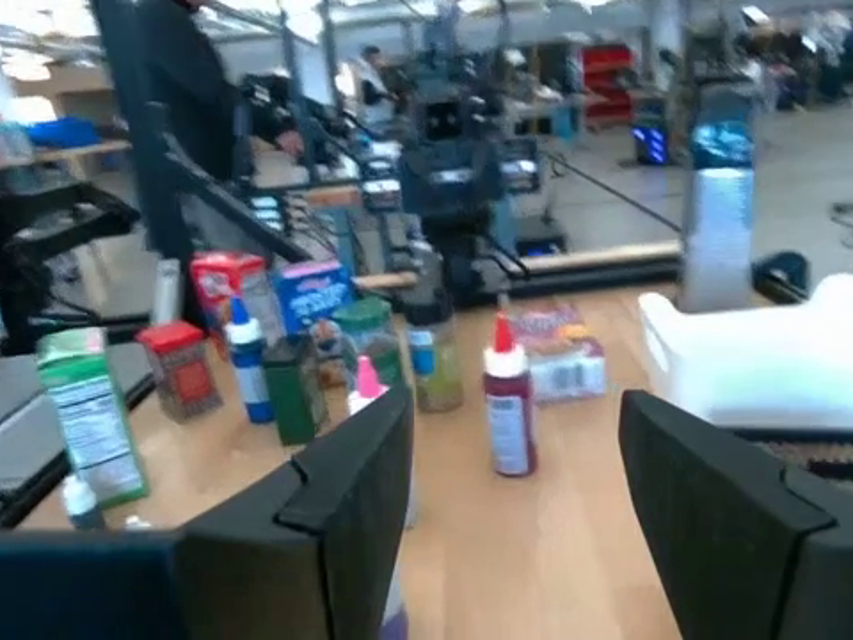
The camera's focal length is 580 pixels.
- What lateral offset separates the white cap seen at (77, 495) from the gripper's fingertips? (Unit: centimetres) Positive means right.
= -28.4
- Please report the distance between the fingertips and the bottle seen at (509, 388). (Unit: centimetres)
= 29.1
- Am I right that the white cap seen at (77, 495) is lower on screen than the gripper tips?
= yes
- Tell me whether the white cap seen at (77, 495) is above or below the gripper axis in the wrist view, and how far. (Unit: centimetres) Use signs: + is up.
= -20.1
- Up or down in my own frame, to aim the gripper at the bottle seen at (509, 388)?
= down
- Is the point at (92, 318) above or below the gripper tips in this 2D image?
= above
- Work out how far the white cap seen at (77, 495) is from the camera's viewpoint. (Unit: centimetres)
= 39.9
